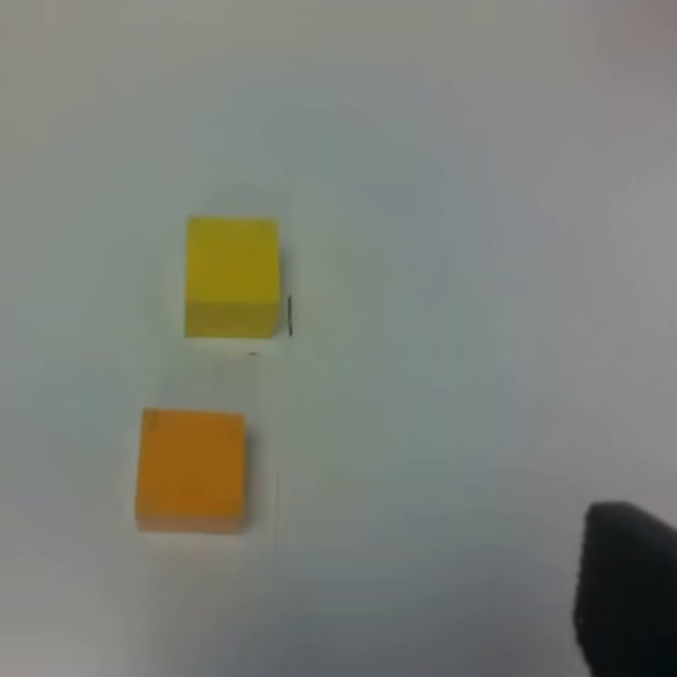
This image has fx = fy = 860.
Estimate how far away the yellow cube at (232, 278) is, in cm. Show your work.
Real size ≈ 5.3 cm
Endpoints: (232, 337), (234, 218)
Size in the image = √((234 − 232)² + (337 − 218)²) = 119 px
Distance from the camera = focal length × real size ÷ size in the image = 860 × 5.3 ÷ 119 = 38.3 cm
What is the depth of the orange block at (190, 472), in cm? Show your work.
Real size ≈ 4.6 cm
Endpoints: (190, 411), (190, 531)
Size in the image = 531 − 411 = 120 px
Distance from the camera = focal length × real size ÷ size in the image = 860 × 4.6 ÷ 120 = 33.0 cm
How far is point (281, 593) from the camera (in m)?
0.344
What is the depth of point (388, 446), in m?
0.372
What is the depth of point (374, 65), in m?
0.464
